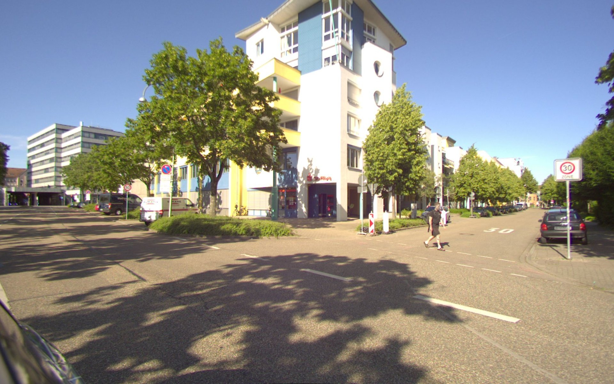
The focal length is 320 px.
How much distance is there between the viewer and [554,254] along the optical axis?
35.3 feet

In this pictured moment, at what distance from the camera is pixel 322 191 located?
96.7 feet

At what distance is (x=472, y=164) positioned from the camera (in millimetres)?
42536

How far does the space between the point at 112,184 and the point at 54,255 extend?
46.8 meters

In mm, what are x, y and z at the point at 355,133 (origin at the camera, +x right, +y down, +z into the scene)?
(4694, -4949, 28285)

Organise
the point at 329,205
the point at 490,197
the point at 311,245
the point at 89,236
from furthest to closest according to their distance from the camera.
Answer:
the point at 490,197
the point at 329,205
the point at 89,236
the point at 311,245

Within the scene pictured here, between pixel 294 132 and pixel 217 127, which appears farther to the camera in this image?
pixel 294 132

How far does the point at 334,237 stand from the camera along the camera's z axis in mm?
15818

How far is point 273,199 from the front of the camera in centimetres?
2637

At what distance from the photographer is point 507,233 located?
18978 millimetres

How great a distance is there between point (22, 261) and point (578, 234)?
62.6ft

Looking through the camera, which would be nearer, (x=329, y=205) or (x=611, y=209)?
(x=611, y=209)

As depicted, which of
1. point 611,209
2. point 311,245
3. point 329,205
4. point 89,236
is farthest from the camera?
point 329,205

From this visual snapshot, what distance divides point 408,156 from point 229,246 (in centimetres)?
1450

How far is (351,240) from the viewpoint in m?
14.6

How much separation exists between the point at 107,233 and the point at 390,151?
17.5 metres

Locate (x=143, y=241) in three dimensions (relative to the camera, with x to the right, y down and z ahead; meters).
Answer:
(-6.55, 2.03, 13.15)

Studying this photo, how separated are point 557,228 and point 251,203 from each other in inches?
969

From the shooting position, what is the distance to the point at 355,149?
2784 centimetres

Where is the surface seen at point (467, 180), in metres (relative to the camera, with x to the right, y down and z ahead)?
(21.48, -1.26, 41.60)

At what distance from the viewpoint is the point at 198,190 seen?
37.9 m

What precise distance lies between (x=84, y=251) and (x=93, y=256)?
1.47 metres
